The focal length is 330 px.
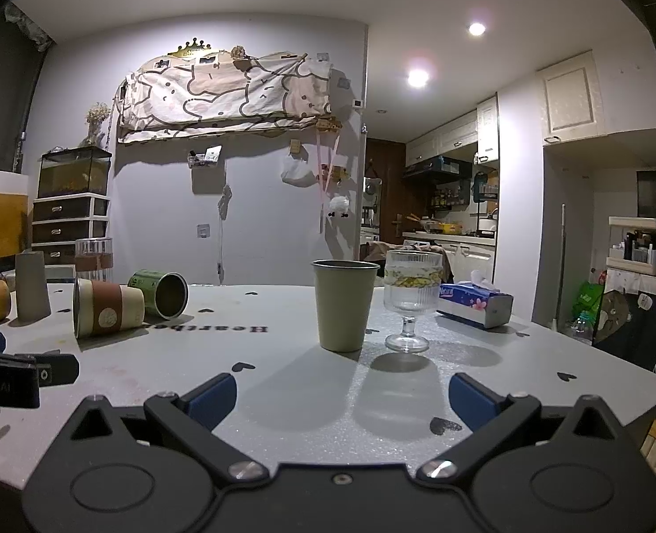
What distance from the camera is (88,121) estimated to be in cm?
105.7

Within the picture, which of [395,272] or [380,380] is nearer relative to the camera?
[380,380]

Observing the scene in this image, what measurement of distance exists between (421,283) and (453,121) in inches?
106.42

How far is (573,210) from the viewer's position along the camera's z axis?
155.1 cm

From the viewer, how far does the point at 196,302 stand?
0.595 metres

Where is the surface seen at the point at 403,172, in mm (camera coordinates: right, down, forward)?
(841, -1076, 3570)

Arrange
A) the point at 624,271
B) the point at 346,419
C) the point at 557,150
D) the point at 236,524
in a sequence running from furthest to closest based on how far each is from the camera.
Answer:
the point at 557,150 > the point at 624,271 > the point at 346,419 > the point at 236,524

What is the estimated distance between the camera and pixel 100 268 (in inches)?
17.98

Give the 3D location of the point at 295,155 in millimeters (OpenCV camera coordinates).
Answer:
(-142, -472, 1339)

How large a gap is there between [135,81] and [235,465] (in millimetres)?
1651

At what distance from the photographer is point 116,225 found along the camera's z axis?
1.233 meters

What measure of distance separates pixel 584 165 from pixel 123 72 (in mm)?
2542

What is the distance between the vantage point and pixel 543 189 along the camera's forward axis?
4.920 feet

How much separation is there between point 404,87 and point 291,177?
1.360 metres

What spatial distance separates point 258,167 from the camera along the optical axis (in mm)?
1325

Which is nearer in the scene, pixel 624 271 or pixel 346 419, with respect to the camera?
pixel 346 419

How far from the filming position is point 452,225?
299.6cm

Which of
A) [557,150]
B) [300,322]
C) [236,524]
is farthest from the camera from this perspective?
[557,150]

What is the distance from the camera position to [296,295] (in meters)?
0.696

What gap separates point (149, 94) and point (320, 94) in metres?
0.763

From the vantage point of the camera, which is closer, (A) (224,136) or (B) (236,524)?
(B) (236,524)

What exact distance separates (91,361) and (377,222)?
11.332 feet

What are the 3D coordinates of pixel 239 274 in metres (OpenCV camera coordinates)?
(-0.373, 0.031, 1.360)
